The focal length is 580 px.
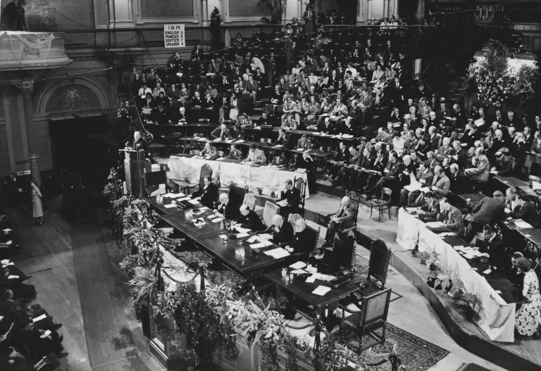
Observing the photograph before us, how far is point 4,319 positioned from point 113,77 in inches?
545

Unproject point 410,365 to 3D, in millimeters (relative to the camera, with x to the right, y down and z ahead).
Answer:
(1794, 2303, 7410)

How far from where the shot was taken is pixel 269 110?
17266 mm

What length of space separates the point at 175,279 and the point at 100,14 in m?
14.2

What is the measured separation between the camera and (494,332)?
770 centimetres

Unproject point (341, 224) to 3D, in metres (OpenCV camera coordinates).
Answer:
(1.27, 0.70, 10.43)

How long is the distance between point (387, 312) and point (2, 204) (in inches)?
387

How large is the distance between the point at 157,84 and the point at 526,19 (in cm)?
1099

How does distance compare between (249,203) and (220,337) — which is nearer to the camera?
(220,337)

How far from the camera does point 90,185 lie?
16.3 m

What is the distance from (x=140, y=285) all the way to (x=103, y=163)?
10427 millimetres

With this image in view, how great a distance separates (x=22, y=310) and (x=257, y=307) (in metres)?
3.40

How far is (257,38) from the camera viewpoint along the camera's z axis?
858 inches

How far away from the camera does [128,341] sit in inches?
337

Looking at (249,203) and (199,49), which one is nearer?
(249,203)

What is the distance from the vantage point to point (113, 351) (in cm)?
830

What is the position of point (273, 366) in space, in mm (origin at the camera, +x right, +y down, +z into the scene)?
(28, 2013, 6449)

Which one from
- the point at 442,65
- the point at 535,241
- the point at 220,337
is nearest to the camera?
the point at 220,337

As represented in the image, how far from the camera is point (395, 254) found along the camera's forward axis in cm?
1048

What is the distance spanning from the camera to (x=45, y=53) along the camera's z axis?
16062 millimetres

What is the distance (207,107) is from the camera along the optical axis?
17875 mm

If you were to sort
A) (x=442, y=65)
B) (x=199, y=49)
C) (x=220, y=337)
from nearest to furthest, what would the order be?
(x=220, y=337)
(x=442, y=65)
(x=199, y=49)

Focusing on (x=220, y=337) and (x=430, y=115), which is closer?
(x=220, y=337)
